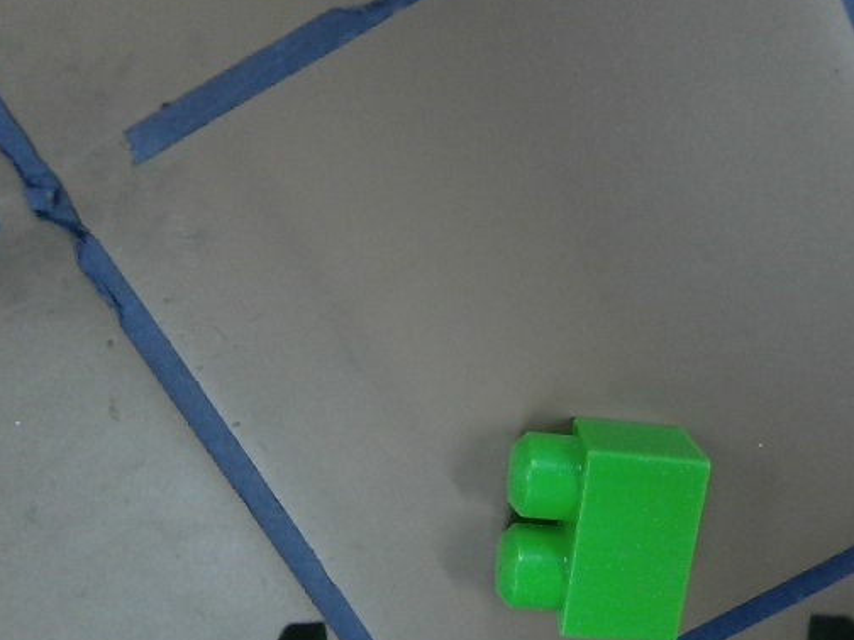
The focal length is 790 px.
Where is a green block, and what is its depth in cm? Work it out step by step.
Position in the image: (609, 496)
Edge pixels: (588, 636), (615, 421)
Size in pixels = √((615 - 588)² + (636 - 421)²) = 217 px
True size ≈ 6.7 cm
Depth = focal length · true size / size in pixels = 790 · 6.7 / 217 = 24.4 cm
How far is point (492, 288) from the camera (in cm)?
24.7
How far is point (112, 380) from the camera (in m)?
0.25
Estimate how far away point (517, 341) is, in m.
0.25
